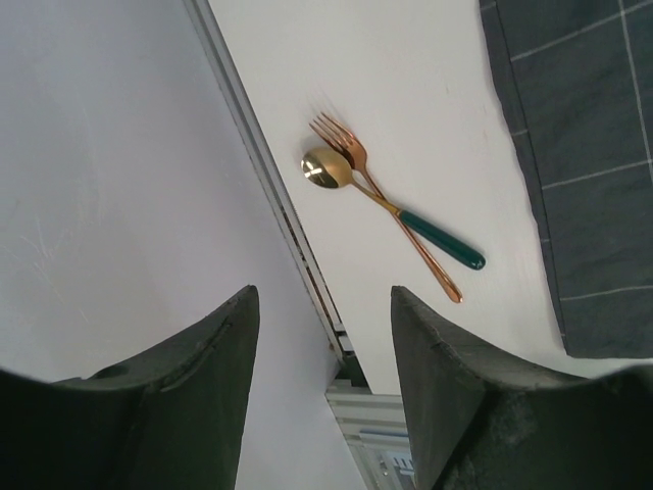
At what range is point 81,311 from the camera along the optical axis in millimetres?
297

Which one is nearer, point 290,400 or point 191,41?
point 191,41

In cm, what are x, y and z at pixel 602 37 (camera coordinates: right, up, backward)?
(17.0, 13.0, -24.5)

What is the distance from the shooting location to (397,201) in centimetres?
36.3

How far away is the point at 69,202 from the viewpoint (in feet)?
0.99

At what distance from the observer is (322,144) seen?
0.37 m

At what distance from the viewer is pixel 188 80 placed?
41.5cm

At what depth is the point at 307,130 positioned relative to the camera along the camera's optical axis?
37.3cm

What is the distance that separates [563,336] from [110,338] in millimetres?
375

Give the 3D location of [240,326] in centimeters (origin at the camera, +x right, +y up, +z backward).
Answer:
(-2.6, -2.3, -11.5)

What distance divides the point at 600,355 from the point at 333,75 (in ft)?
1.08

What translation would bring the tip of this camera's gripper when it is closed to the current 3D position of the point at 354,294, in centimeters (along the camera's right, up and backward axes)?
(2.9, -3.4, -28.2)

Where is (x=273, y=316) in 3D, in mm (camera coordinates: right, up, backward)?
(-66, -84, -469)

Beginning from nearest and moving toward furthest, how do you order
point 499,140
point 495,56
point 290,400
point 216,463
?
point 216,463 < point 495,56 < point 499,140 < point 290,400

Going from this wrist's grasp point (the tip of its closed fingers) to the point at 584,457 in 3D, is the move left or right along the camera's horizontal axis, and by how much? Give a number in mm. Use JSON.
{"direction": "right", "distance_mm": 30}

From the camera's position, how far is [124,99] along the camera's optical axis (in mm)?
353

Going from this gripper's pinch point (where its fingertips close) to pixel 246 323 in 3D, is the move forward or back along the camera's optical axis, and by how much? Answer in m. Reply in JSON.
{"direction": "back", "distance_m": 0.024}

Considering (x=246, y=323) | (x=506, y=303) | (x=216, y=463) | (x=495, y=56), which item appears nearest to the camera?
(x=216, y=463)

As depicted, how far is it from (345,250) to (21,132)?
0.28m

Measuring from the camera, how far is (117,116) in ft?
1.13

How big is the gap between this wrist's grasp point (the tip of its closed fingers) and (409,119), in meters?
0.23

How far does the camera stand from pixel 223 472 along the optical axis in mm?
99

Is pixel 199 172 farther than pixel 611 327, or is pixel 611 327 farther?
pixel 199 172

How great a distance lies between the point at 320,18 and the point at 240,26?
0.08 m

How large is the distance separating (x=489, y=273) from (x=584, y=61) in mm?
175

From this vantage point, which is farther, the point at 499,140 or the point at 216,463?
the point at 499,140

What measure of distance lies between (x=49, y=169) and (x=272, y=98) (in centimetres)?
19.4
